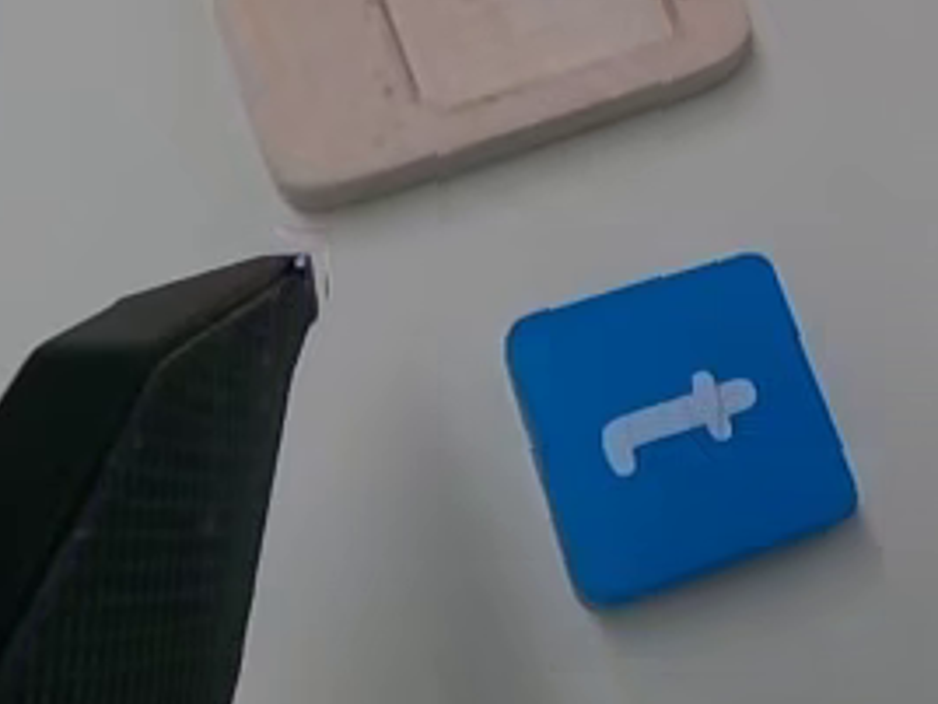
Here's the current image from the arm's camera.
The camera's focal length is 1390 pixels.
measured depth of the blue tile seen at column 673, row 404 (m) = 0.15
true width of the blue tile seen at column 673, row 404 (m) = 0.03
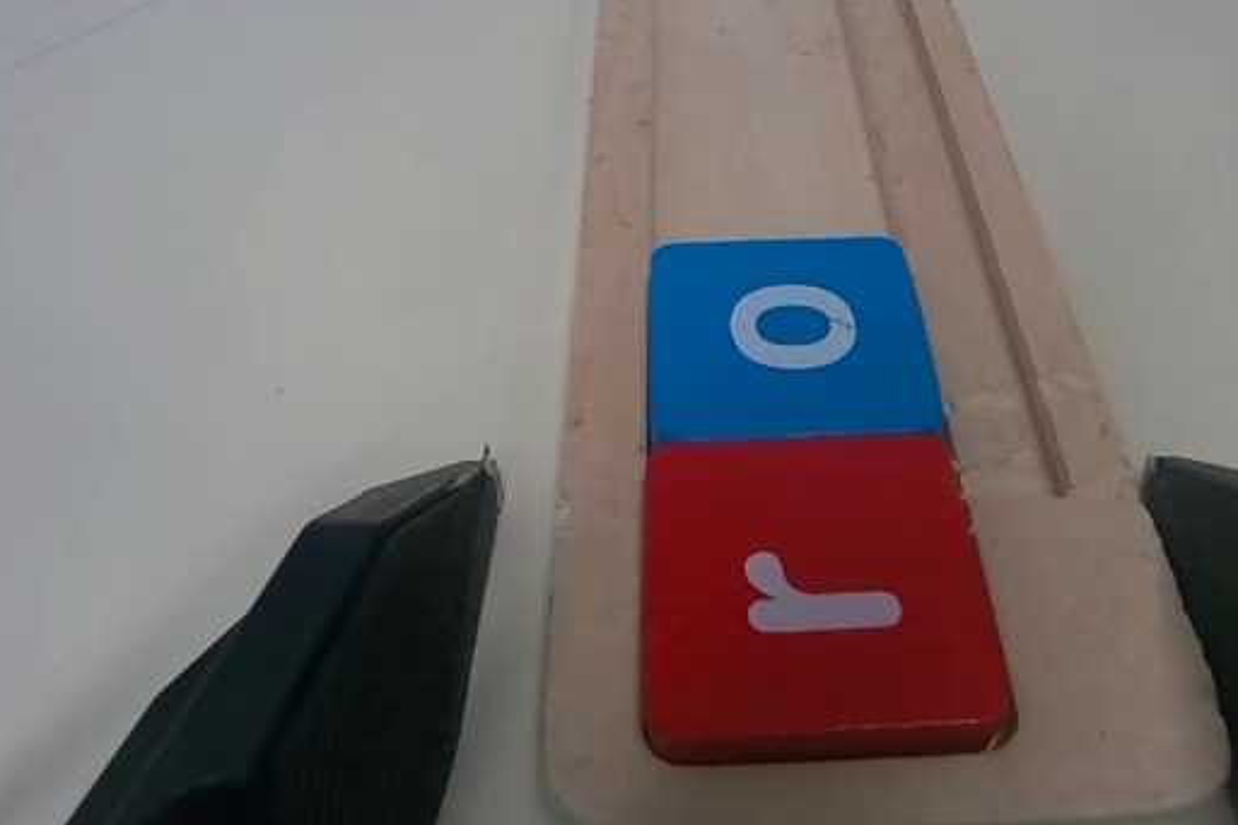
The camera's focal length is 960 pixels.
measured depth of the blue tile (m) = 0.11
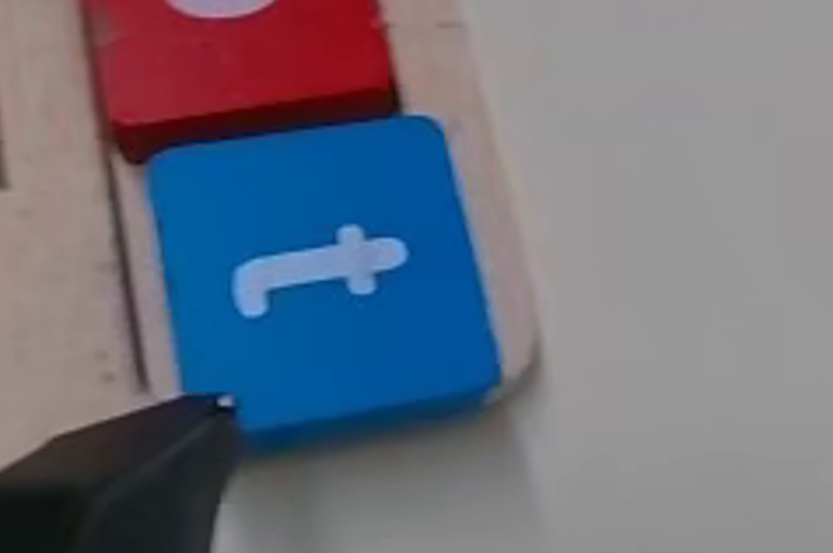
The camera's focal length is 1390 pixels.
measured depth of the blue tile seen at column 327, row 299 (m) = 0.15
